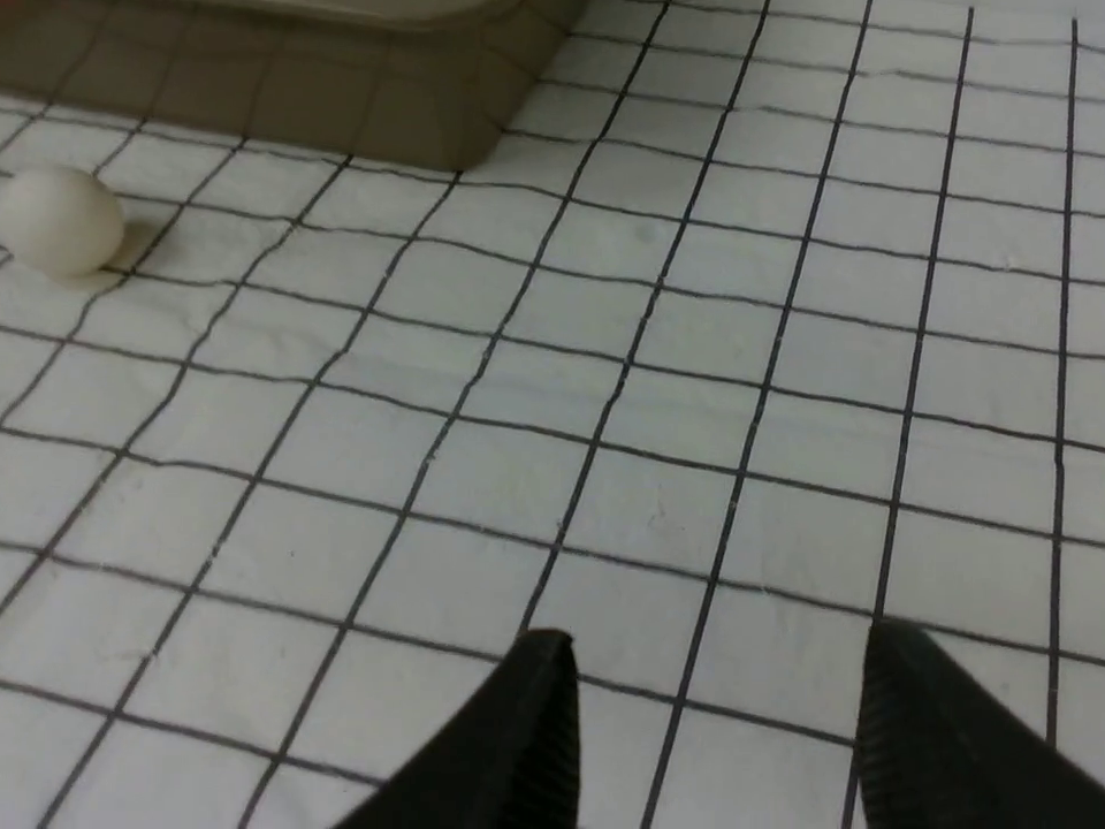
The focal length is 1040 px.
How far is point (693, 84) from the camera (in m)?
0.472
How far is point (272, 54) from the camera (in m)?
0.378
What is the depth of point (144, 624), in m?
0.298
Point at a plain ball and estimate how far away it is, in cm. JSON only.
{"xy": [58, 211], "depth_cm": 36.4}
